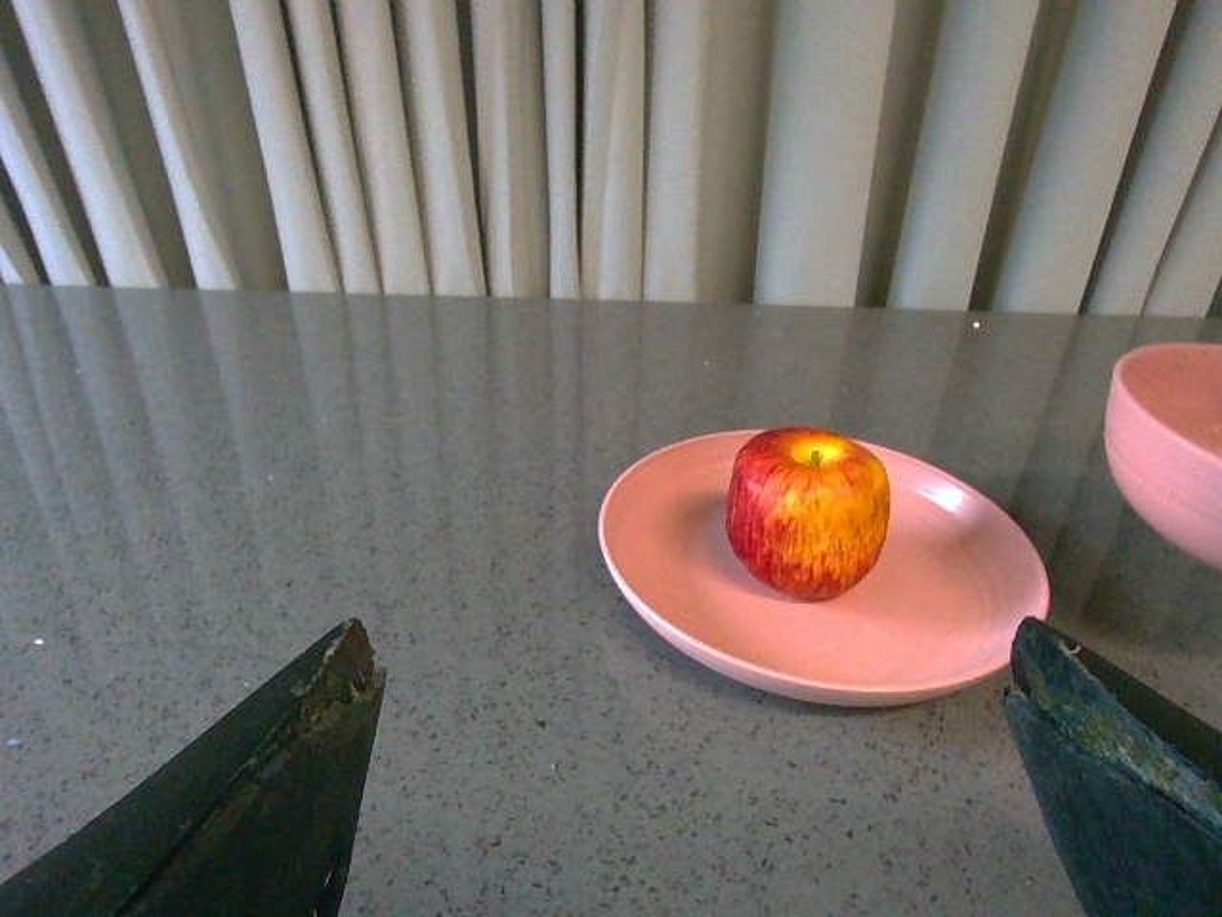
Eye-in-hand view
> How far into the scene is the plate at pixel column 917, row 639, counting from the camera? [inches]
12.5 in
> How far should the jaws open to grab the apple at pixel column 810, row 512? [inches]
2.6 in
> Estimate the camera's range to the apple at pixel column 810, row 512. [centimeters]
30.4 cm
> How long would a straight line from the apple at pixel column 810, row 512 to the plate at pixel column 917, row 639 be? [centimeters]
7.4 cm
